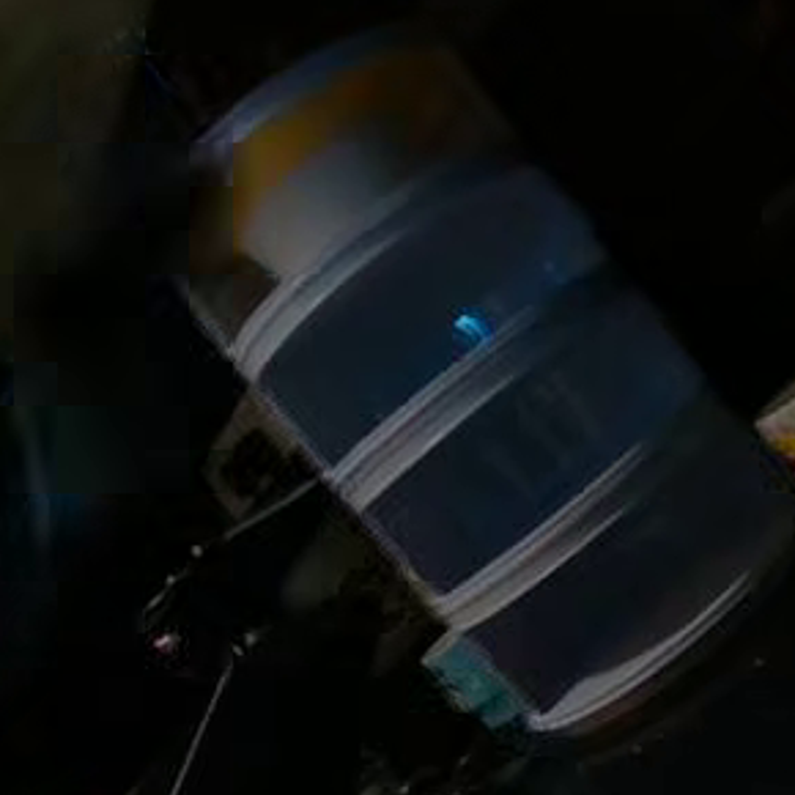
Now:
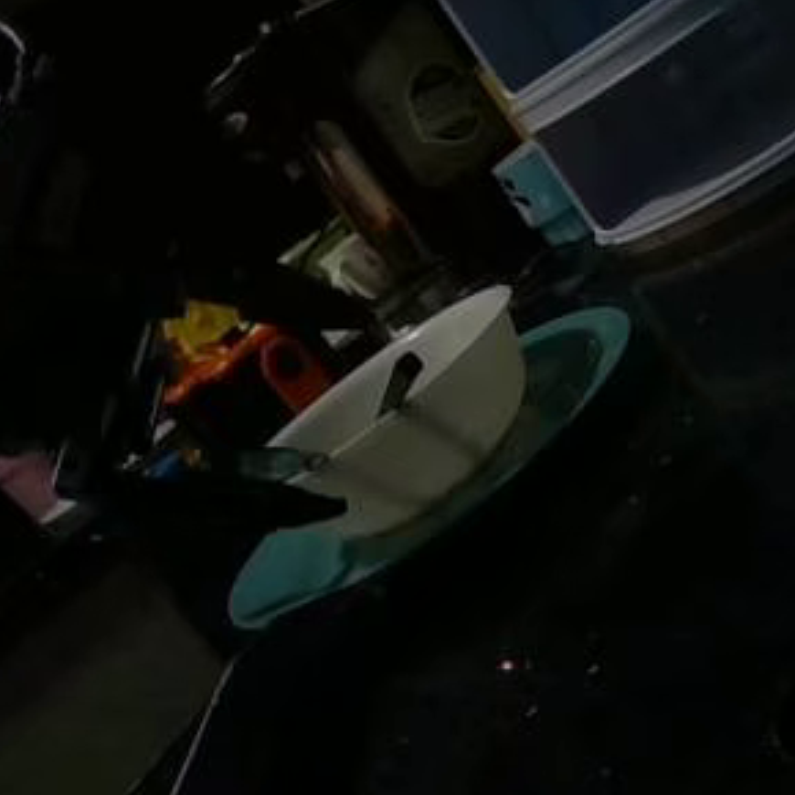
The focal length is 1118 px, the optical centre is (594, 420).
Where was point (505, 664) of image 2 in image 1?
out of view
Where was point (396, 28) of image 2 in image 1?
[319, 538]
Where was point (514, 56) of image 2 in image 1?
[440, 565]
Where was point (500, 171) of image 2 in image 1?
[429, 660]
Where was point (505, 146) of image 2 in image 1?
[433, 634]
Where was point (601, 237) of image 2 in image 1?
[537, 722]
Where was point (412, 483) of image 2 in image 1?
out of view
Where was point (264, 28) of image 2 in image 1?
[196, 551]
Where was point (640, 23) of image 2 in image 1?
[553, 528]
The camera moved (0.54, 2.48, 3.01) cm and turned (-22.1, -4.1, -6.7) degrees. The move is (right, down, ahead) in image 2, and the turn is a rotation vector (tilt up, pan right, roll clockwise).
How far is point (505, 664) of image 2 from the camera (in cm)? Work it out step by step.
Match in image 1: out of view, so can't triangulate
Depth ≈ 34.3 cm
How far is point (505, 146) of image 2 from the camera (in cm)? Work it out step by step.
Match in image 1: (433, 634)
Lens distortion: small
Without the rotation = (433, 634) rotated by (22.1, 4.1, 6.7) degrees = (516, 183)
Disparity in y = 183 - 146 = 37 px
Pixels from centre = 183 - 420 = -237 px
Depth = (focal length · move down - pixels from centre · move ahead) / disparity = (1118 · 2.48 - (-237) · 3.01) / 37 = (2772.64 - (-713.37)) / 37 = 3486.01 / 37 = 94.2 cm
